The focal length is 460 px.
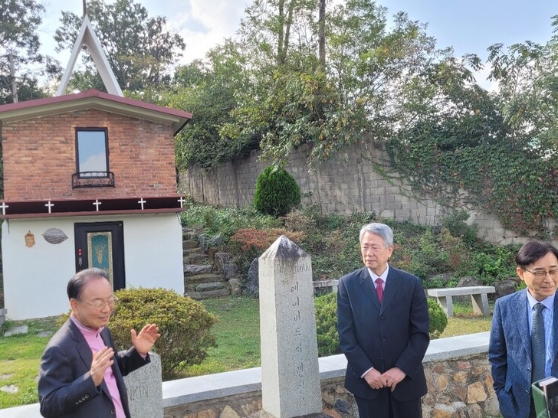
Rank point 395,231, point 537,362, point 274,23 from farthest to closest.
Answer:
point 274,23 > point 395,231 > point 537,362

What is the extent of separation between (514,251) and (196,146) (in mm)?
13067

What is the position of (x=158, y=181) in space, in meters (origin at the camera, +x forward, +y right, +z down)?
(11.17, -3.00, -0.70)

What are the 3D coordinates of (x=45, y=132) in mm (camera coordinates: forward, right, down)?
(10212, -5391, -1764)

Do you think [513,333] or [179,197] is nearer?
[513,333]

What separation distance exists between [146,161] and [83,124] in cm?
168

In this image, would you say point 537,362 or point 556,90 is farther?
point 556,90

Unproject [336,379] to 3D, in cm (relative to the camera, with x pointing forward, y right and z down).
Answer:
(391, 48, 144)

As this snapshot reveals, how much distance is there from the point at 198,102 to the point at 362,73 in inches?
319

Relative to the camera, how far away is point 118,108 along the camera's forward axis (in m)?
10.6

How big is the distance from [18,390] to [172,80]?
93.0ft

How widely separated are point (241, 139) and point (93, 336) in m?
16.0

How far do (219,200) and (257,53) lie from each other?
695 cm

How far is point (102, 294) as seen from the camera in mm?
2188

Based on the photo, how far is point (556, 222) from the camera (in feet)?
39.3

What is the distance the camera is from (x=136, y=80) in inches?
1177

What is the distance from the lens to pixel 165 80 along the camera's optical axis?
31.1 m

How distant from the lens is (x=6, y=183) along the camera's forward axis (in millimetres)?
9833

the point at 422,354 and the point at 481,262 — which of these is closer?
the point at 422,354

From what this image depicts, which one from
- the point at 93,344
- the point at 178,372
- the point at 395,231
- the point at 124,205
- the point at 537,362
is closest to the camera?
the point at 93,344

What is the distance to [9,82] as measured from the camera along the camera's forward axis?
70.5 feet

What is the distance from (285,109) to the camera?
14981mm

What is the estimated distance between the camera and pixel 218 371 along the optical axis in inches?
224
